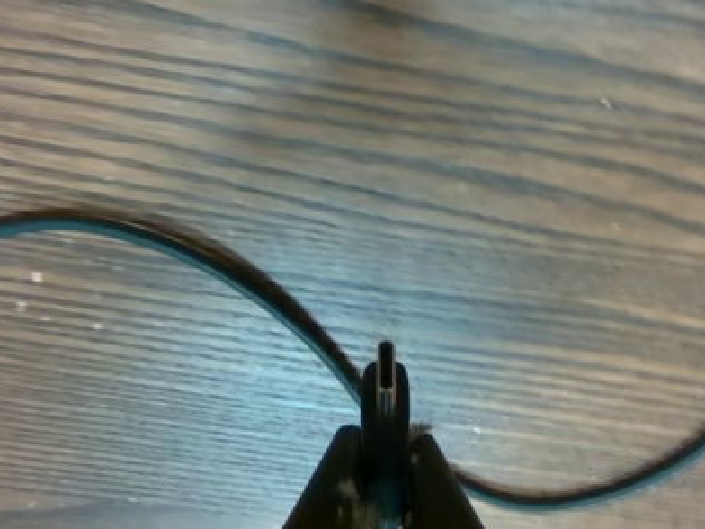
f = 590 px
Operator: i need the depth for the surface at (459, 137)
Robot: 5.4 inches, roughly.
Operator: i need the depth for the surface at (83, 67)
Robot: 5.3 inches, roughly.
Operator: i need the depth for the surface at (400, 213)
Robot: 5.7 inches, roughly.
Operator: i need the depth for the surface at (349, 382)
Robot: 6.6 inches, roughly.
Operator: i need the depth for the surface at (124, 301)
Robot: 6.3 inches, roughly.
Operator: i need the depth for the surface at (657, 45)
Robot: 4.9 inches, roughly.
